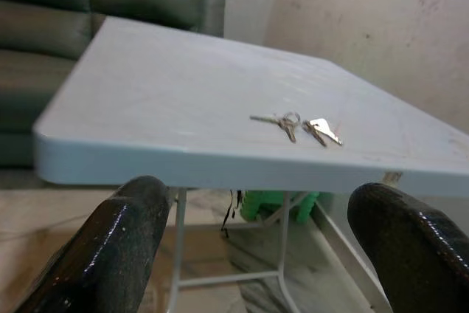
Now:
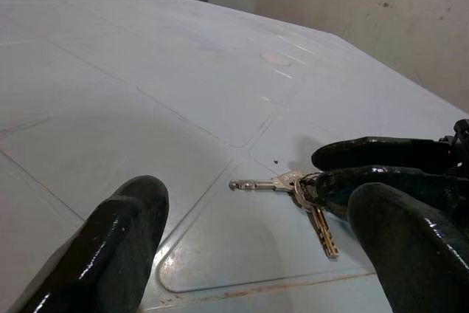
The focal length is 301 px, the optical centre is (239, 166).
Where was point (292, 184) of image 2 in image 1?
[279, 120]
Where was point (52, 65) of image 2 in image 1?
[158, 74]
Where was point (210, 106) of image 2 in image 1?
[238, 94]
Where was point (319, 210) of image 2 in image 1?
[290, 129]
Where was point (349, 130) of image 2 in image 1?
[316, 108]
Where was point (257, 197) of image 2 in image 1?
[261, 123]
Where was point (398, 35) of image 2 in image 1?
[378, 59]
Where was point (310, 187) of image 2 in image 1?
[287, 121]
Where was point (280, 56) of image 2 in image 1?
[279, 73]
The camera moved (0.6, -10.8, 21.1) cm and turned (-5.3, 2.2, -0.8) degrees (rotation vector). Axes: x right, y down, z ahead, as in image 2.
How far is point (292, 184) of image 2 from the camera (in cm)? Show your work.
Match in image 1: (279, 120)
Lens distortion: small
Without the rotation = (279, 120) rotated by (5.3, -2.2, 0.8) degrees = (269, 92)
Shift in y = 92 - 184 = -92 px
Pixels from centre = 92 - 166 = -74 px
Depth = (focal length * move down - pixels from centre * move ahead) / shift = (301 * (-10.8) - (-74) * 21.1) / (-92) = (-3250.8 - (-1561.4)) / (-92) = -1689.4 / (-92) = 18.4 cm
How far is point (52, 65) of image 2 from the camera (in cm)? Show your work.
Match in image 1: (158, 74)
Lens distortion: small
Without the rotation = (158, 74) rotated by (5.3, -2.2, 0.8) degrees = (144, 40)
Shift in x = 144 - 52 = 92 px
Pixels from centre = 144 - 239 = -95 px
Depth = (focal length * move right - pixels from centre * move ahead) / shift = (301 * 0.6 - (-95) * 21.1) / 92 = (180.6 - (-2004.5)) / 92 = 2185.1 / 92 = 23.8 cm
